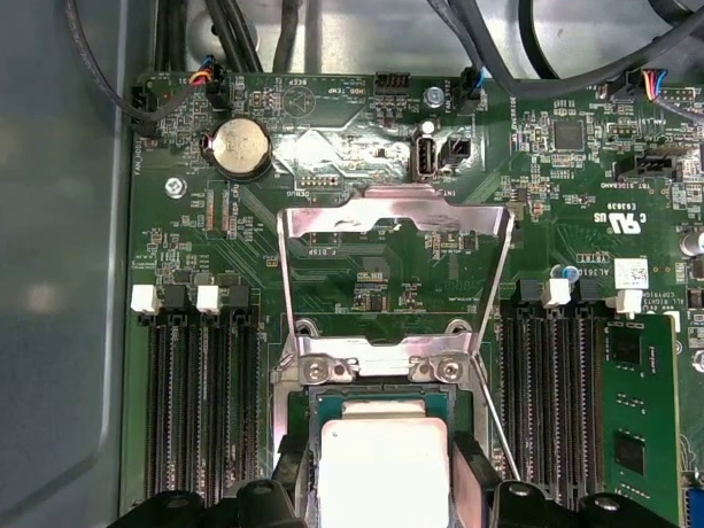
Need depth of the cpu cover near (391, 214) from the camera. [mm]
162
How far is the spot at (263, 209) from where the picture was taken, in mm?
165
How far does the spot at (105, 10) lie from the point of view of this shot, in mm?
149
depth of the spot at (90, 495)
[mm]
141
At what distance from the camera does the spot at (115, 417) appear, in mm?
154
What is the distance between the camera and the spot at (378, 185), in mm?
164
